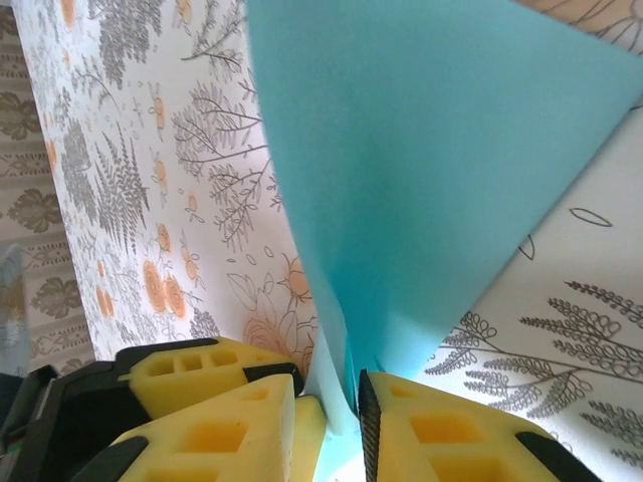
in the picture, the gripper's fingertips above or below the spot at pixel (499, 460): above
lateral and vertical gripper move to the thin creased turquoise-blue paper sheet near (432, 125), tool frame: right 2 cm, then up 6 cm
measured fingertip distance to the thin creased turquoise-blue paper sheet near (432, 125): 7 cm
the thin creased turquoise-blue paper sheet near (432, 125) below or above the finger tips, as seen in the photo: above
